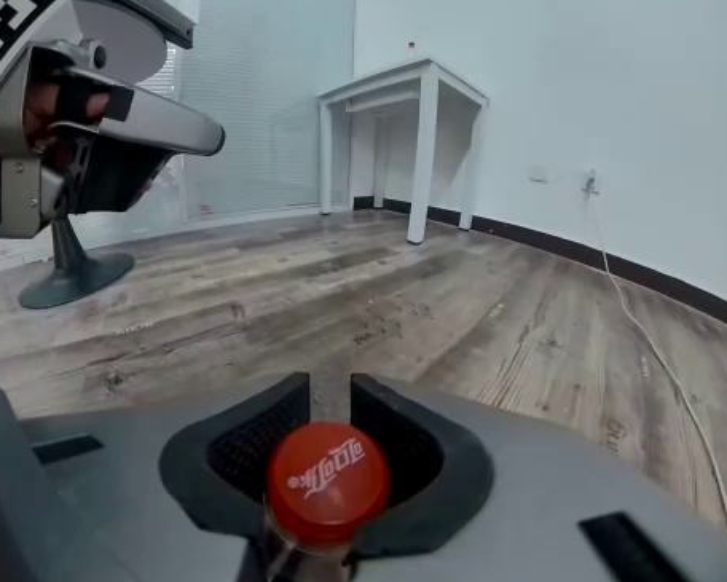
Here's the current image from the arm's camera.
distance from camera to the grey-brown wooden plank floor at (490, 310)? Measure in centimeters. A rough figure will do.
Roughly 59 cm.
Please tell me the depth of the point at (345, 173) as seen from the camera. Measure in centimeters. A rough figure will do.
Looks like 153 cm.
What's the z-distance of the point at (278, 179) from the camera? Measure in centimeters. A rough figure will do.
Approximately 125 cm.
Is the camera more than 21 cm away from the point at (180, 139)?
No
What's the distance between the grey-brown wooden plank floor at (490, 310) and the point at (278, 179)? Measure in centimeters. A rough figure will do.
approx 126 cm
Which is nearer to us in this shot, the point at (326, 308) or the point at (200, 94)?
The point at (326, 308) is closer to the camera.
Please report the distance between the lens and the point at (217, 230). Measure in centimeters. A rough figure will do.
It's about 102 cm away.
